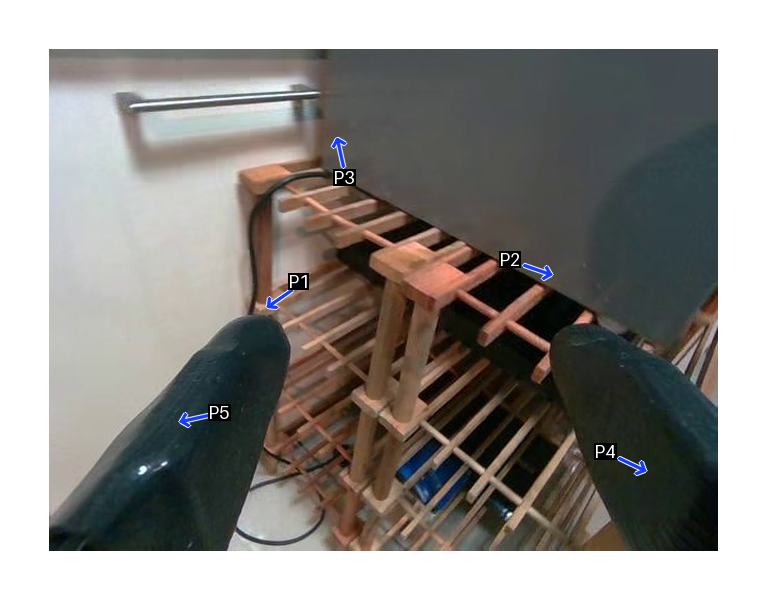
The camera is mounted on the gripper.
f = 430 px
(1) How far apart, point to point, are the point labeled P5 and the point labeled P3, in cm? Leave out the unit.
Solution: 46.3
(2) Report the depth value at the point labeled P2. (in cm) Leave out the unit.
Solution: 35.9
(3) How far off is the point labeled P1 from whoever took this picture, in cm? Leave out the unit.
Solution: 57.5
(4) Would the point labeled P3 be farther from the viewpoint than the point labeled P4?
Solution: yes
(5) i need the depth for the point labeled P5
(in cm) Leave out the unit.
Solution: 6.0
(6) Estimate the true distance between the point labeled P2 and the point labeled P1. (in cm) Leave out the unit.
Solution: 37.0
